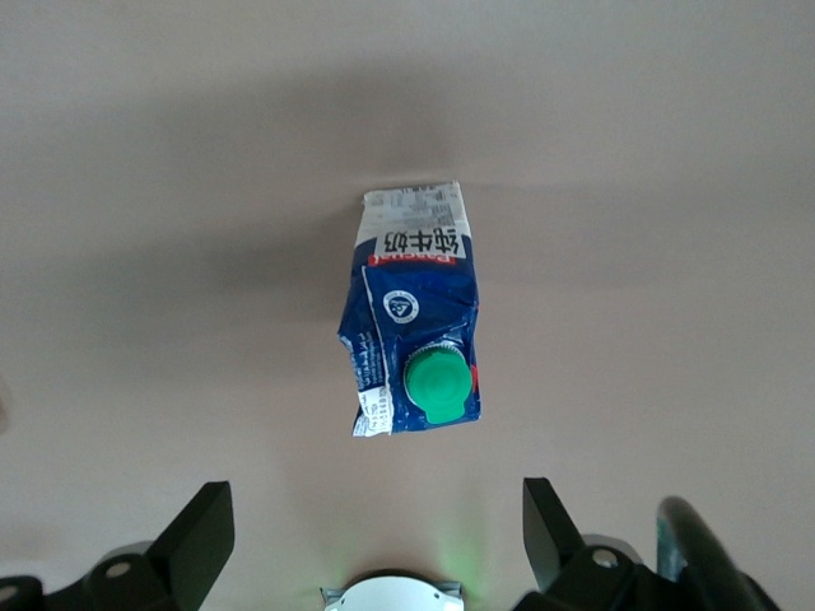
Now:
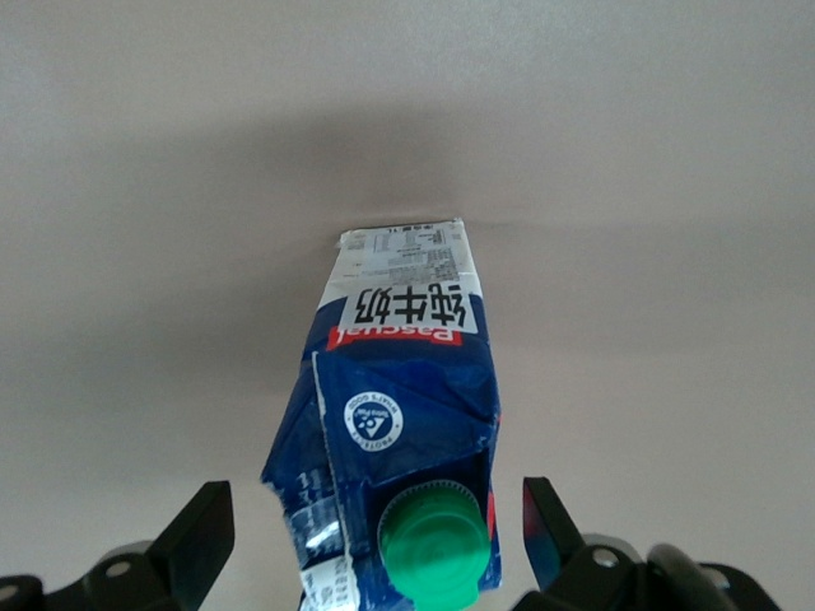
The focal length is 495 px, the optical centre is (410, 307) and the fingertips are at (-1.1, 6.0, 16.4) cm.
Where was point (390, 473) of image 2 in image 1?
[412, 335]
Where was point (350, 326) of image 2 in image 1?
[382, 254]
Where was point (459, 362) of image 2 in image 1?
[453, 273]
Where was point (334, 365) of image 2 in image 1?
[376, 274]
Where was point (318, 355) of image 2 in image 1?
[366, 269]
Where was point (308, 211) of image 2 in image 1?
[338, 175]
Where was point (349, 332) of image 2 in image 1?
[382, 257]
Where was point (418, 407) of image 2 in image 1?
[428, 299]
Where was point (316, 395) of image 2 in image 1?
[366, 291]
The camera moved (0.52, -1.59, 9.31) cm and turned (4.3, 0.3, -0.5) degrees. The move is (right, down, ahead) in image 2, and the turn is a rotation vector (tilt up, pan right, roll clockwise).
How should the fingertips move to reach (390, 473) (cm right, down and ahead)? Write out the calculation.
Match in image 1: (412, 335)
Lens distortion: small
Corrected for the turn = (412, 335) rotated by (-4.3, -0.3, 0.5) degrees = (409, 373)
Shift in y = 373 - 473 = -100 px
Pixels from centre = 373 - 307 = 66 px
Depth = (focal length × move down - pixels from centre × move ahead) / shift = (495 × (-1.59) - 66 × 9.31) / (-100) = (-787.05 - 614.46) / (-100) = -1401.51 / (-100) = 14.0 cm
Right of the camera = (x - centre x) × depth / focal length = (390 - 410) × 14.0 / 495 = -0.6 cm
Down from the camera = (y - centre y) × depth / focal length = (473 - 307) × 14.0 / 495 = 4.7 cm
From the fingertips = (right, down, depth) - fingertips = (-0.6, 4.7, 14.0) - (-1.1, 6.0, 16.4) = (0.5, -1.3, -2.4) cm
Is that point where the fingertips would close? maybe
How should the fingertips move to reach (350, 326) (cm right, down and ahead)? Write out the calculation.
Match in image 1: (382, 254)
Lens distortion: small
Corrected for the turn = (382, 254) rotated by (-4.3, -0.3, 0.5) degrees = (380, 291)
Shift in y = 291 - 326 = -35 px
Pixels from centre = 291 - 307 = -16 px
Depth = (focal length × move down - pixels from centre × move ahead) / shift = (495 × (-1.59) - (-16) × 9.31) / (-35) = (-787.05 - (-148.96)) / (-35) = -638.09 / (-35) = 18.2 cm
Right of the camera = (x - centre x) × depth / focal length = (350 - 410) × 18.2 / 495 = -2.2 cm
Down from the camera = (y - centre y) × depth / focal length = (326 - 307) × 18.2 / 495 = 0.7 cm
From the fingertips = (right, down, depth) - fingertips = (-2.2, 0.7, 18.2) - (-1.1, 6.0, 16.4) = (-1.1, -5.3, 1.8) cm
Is that point where the fingertips would close? no
